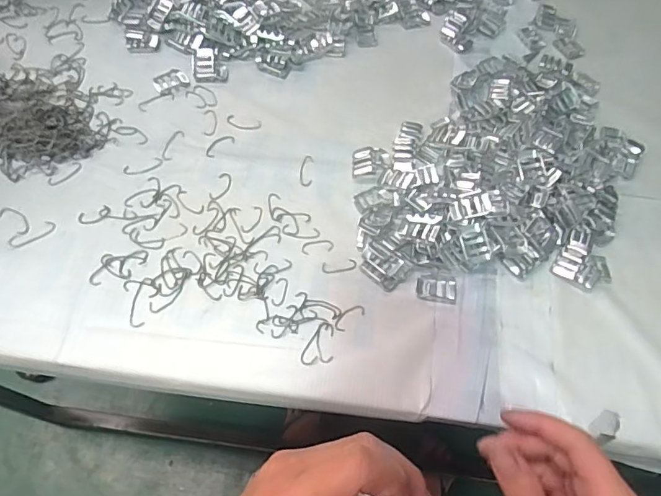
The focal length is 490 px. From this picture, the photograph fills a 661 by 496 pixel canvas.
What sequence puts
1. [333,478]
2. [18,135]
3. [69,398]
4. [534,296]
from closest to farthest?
[333,478] < [534,296] < [18,135] < [69,398]

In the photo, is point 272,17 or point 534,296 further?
point 272,17

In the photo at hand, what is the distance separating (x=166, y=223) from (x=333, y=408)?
9.64 inches

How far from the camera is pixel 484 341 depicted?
0.45 meters

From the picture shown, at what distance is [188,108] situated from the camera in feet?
1.87

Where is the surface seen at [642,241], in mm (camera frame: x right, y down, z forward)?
(315, -7, 499)

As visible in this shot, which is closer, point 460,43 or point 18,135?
point 18,135

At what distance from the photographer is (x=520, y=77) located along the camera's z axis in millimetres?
590

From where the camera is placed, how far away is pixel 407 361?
43.5 centimetres

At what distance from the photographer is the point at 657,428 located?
41.8 centimetres

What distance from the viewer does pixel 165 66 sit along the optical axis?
59.3 centimetres

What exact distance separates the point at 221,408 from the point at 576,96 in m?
0.98

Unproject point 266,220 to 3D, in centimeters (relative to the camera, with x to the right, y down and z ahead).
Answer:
(-6.5, -2.8, 50.3)

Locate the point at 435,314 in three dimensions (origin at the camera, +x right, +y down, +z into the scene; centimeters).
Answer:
(9.7, 6.2, 45.8)

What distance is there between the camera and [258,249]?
19.22 inches

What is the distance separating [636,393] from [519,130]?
0.901ft

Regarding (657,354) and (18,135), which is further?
(18,135)

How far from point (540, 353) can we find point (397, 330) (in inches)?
5.13

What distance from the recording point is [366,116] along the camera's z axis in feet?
1.86

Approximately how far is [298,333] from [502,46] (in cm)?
45.1

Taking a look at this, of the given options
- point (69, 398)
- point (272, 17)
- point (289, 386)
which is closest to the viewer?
point (289, 386)

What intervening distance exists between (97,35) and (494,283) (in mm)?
557

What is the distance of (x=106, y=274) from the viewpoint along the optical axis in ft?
1.54
